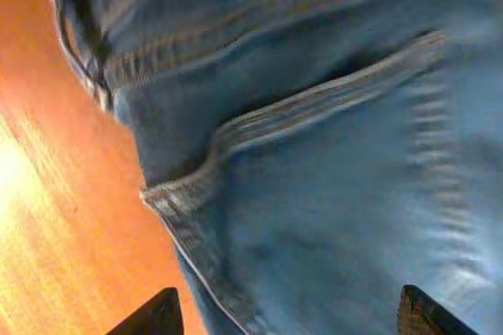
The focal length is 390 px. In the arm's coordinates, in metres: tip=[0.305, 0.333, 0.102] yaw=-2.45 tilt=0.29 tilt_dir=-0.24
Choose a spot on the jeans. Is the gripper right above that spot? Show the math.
Jeans: at (393, 110)
Spot straight below the gripper: (328, 190)
Offset right in the image: about 0.030 m
Offset up in the image: about 0.041 m
Image right, in the arm's axes = (cos(yaw), sin(yaw)) = (cos(-2.45), sin(-2.45)) = (-0.770, -0.638)
Image up, in the arm's axes = (-sin(yaw), cos(yaw)) = (0.638, -0.770)
Move = offset right * image right + offset up * image up = 0.030 * (-0.770, -0.638) + 0.041 * (0.638, -0.770) = (0.003, -0.051) m
Goal = tip + move = (0.305, 0.333) + (0.003, -0.051) = (0.308, 0.282) m
Distance to move = sqrt(0.003^2 + (-0.051)^2) = 0.051 m
Lined up (within 0.02 m)? 0.051 >= 0.02, so no
